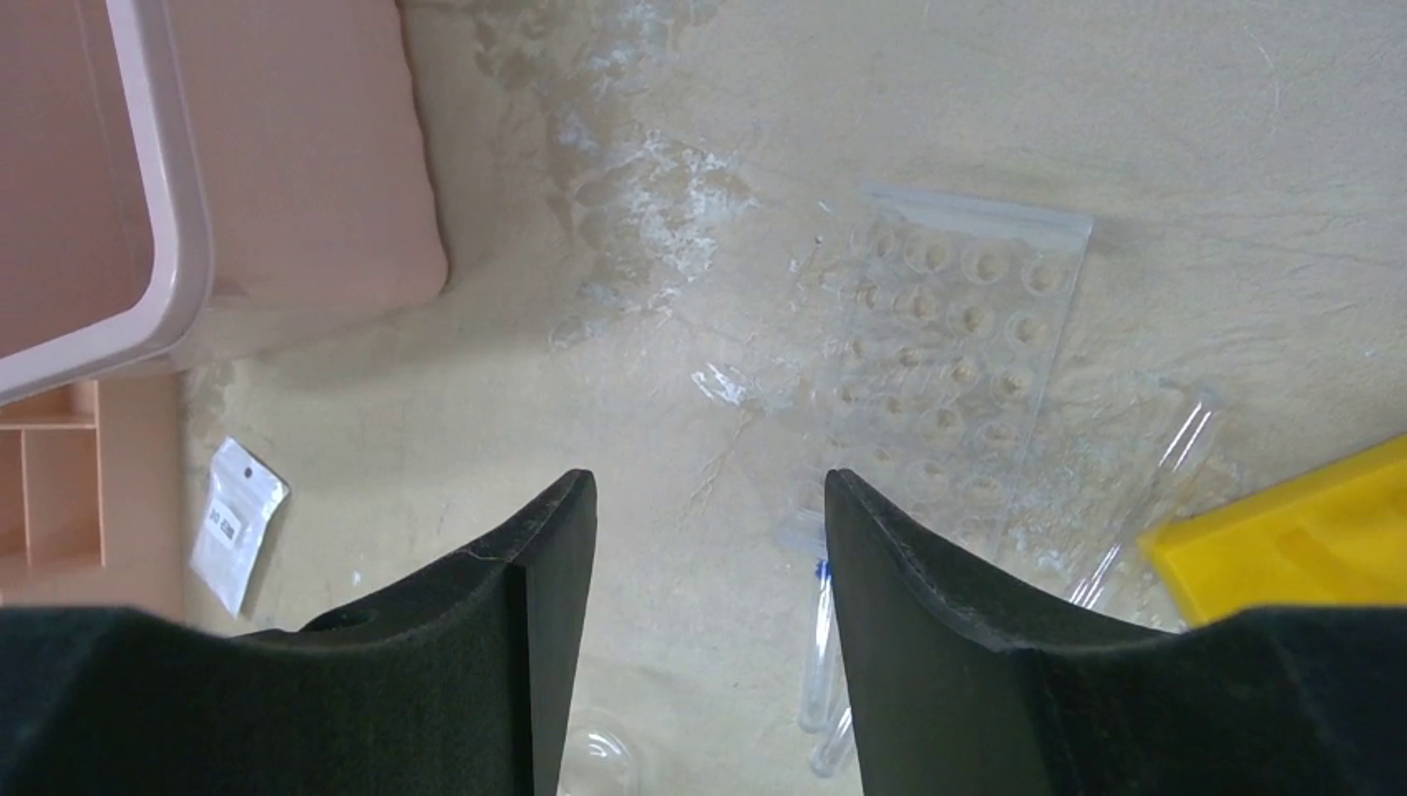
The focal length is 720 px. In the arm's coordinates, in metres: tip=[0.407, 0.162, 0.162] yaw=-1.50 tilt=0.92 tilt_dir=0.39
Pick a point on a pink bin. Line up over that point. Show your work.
Pink bin: pixel (218, 199)
Spot straight below the gripper: (852, 434)
Gap right in the image: about -0.178 m
Gap up in the image: about 0.080 m
Image right, in the arm's axes = (cos(yaw), sin(yaw)) = (cos(-1.50), sin(-1.50)) = (0.071, -0.997)
Image up, in the arm's axes = (-sin(yaw), cos(yaw)) = (0.997, 0.071)
Move = gap right * image right + gap up * image up = -0.178 * (0.071, -0.997) + 0.080 * (0.997, 0.071) = (0.067, 0.183) m
Target = tip + move = (0.407, 0.162) + (0.067, 0.183) = (0.474, 0.345) m
Length of the move = sqrt(0.067^2 + 0.183^2) = 0.195 m
Lined up before moving (within 0.02 m)? 0.195 >= 0.02, so no
